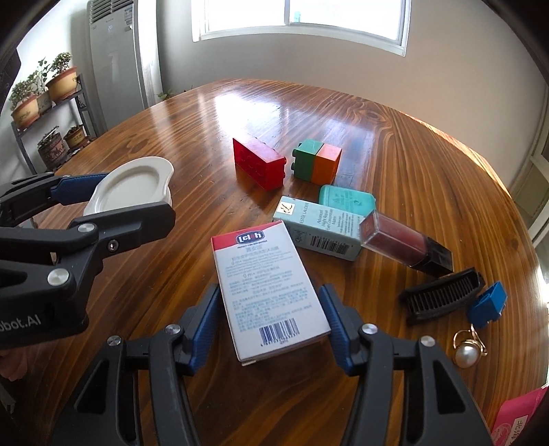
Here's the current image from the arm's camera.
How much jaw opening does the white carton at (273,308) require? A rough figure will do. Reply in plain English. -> The physical width of the white carton at (273,308) comes out to 2 inches.
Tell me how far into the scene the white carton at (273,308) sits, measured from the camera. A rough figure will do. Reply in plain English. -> In this image, the depth of the white carton at (273,308) is roughly 4 inches.
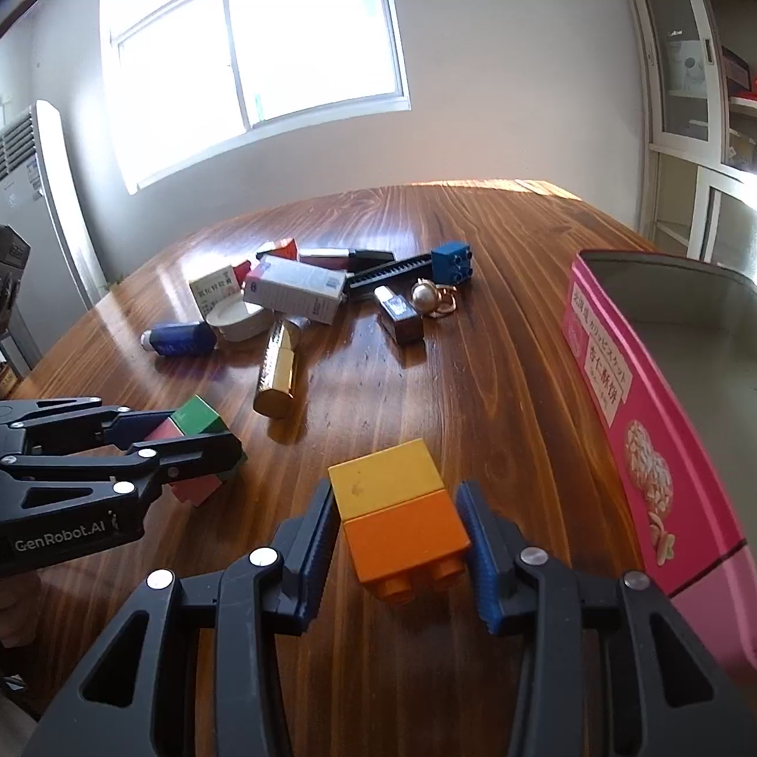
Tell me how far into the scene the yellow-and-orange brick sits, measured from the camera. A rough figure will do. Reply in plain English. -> In this image, the depth of the yellow-and-orange brick is roughly 4 inches.
